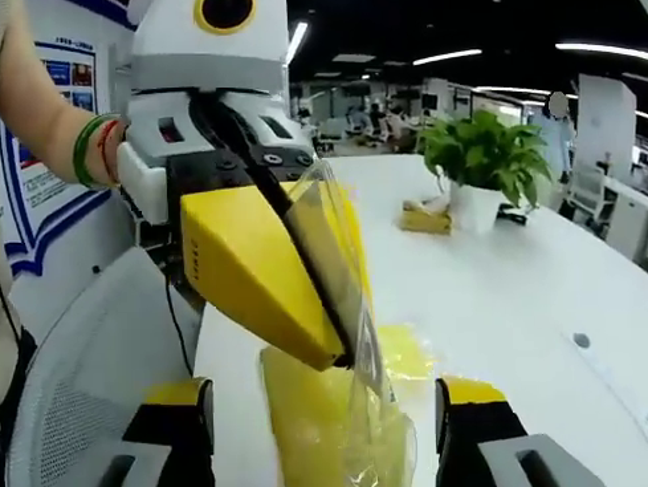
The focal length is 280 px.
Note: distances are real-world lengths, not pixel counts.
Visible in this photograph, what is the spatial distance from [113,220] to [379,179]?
199.9cm

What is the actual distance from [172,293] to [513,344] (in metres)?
0.532

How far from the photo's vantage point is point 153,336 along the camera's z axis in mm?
315

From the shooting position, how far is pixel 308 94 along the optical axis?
17.068 ft

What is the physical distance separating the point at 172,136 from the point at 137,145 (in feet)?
0.043

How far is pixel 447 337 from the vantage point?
0.364 metres

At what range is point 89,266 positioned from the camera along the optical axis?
55.56 inches

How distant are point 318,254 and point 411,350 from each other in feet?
0.955

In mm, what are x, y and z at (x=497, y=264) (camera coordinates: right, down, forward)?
(382, 42, 531)

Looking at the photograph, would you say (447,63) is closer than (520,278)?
No

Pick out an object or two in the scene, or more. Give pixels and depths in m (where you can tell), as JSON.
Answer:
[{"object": "clear bag", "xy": [355, 437]}, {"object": "white counter", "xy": [534, 291], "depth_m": 0.433}]

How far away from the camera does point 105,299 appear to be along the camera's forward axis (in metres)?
0.267

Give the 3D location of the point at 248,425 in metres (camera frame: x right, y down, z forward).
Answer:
(-0.086, 0.203, 0.258)

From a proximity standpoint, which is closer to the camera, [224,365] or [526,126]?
[224,365]

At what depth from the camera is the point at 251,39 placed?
0.103 m

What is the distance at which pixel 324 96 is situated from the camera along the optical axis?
5.184 m

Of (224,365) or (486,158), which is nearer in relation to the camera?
(224,365)

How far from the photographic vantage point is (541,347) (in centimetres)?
31.2
